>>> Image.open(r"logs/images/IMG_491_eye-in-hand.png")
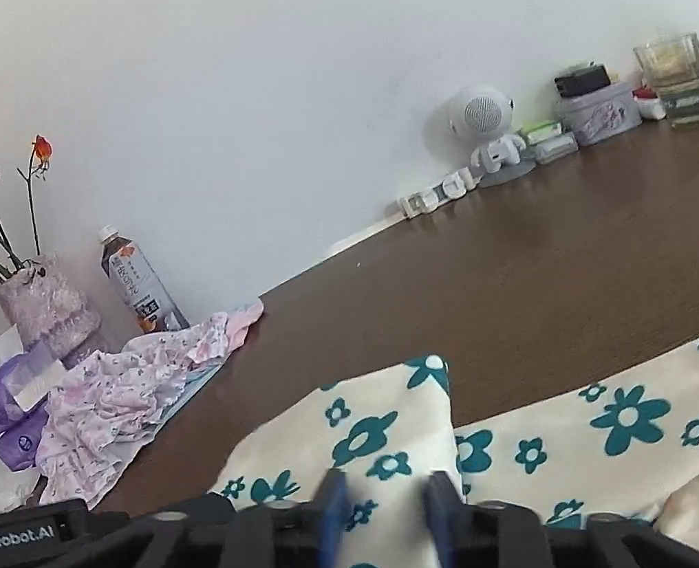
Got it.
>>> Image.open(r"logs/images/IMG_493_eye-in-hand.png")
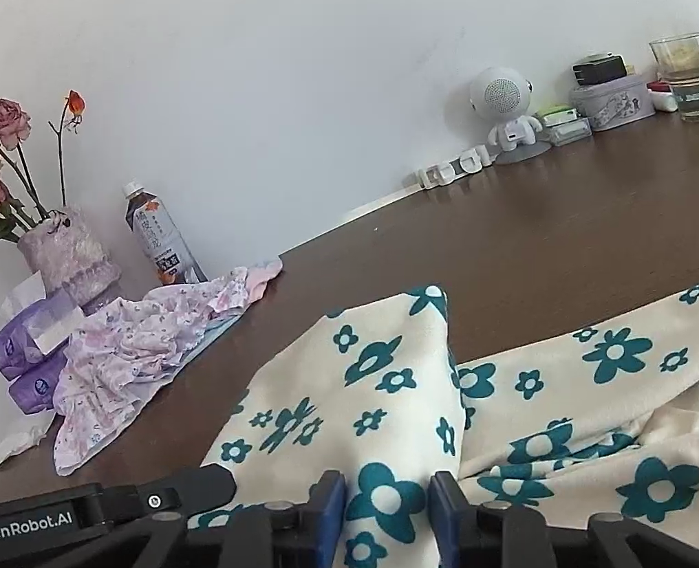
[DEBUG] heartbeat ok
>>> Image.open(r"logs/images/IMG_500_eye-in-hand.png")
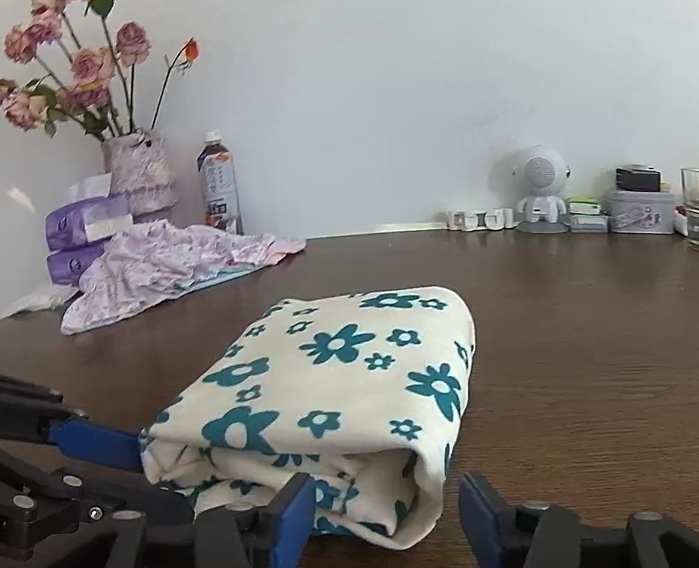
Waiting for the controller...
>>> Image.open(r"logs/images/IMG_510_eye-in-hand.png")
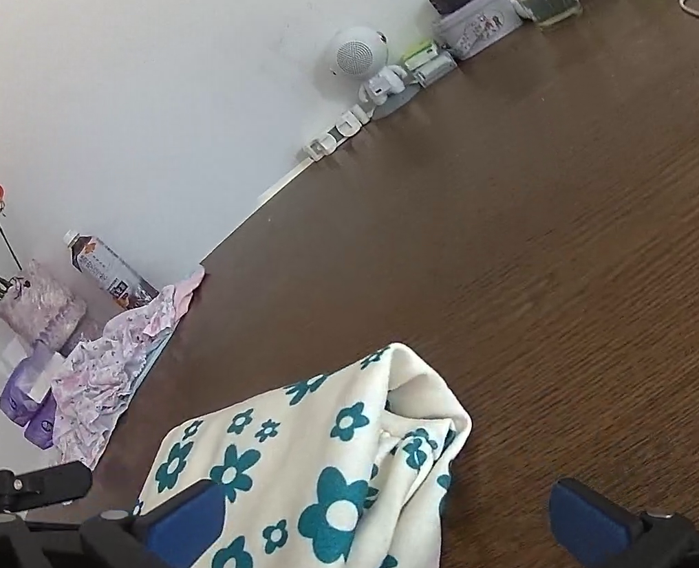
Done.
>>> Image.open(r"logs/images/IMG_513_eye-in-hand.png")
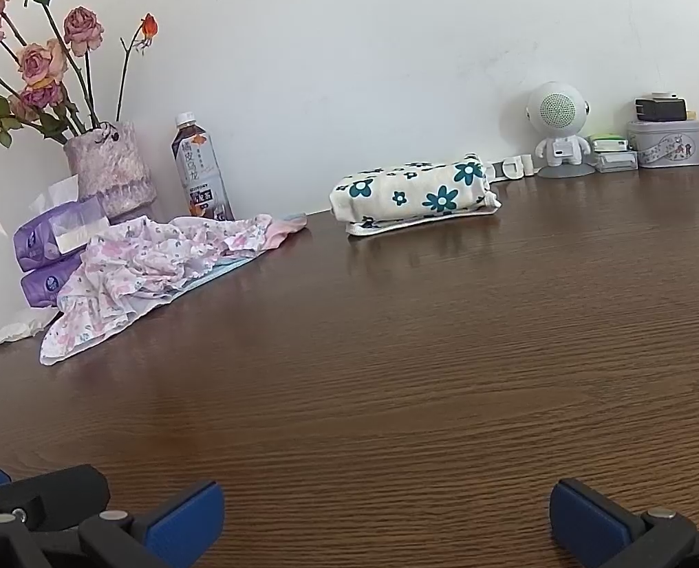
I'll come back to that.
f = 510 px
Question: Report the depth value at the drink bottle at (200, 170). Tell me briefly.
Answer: Close to 75 cm.

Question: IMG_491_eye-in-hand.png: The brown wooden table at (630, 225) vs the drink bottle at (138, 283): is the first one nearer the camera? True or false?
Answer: true

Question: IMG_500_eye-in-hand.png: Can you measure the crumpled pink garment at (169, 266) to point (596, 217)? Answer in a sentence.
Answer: They're about 61 cm apart.

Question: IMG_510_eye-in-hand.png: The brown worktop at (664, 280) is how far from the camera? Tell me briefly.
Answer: About 18 cm.

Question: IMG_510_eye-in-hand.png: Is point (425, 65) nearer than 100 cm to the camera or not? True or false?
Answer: true

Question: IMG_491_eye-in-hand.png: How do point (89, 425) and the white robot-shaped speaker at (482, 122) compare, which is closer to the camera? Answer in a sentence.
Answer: That would be point (89, 425).

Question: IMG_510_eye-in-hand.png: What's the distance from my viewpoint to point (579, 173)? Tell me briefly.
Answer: Roughly 28 cm.

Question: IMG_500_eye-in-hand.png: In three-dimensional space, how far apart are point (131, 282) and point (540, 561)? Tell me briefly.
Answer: Close to 61 cm.

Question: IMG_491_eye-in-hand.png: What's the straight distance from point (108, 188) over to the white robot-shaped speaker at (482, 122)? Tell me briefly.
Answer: Best guess: 54 cm.

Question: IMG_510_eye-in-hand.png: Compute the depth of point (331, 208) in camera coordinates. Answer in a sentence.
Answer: The depth is 54 cm.

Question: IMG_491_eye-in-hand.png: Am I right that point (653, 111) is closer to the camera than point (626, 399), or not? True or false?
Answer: false

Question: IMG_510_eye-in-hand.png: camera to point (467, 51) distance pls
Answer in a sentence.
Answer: I'd say 63 cm.

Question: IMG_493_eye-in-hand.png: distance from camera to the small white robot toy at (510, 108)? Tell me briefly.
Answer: Looks like 64 cm.

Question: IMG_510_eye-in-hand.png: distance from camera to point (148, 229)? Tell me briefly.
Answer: Estimated at 83 cm.

